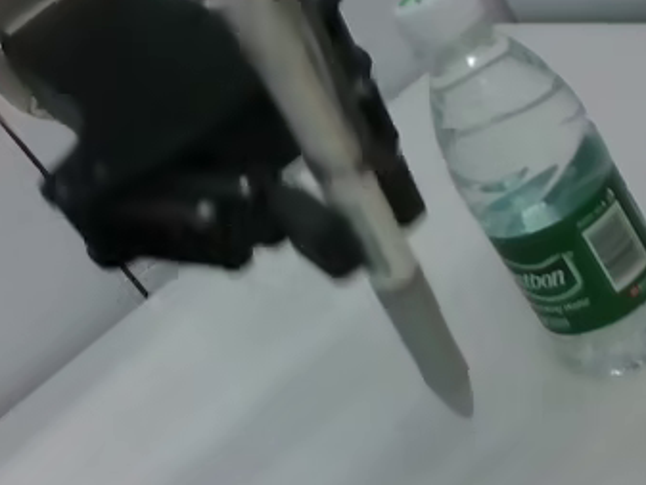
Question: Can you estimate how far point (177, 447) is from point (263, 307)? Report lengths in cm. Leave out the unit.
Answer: 12.4

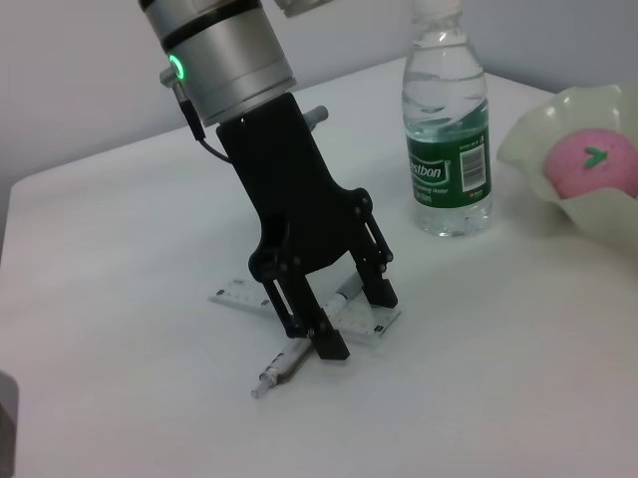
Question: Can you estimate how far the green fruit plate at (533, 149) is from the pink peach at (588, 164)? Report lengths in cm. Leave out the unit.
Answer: 5.8

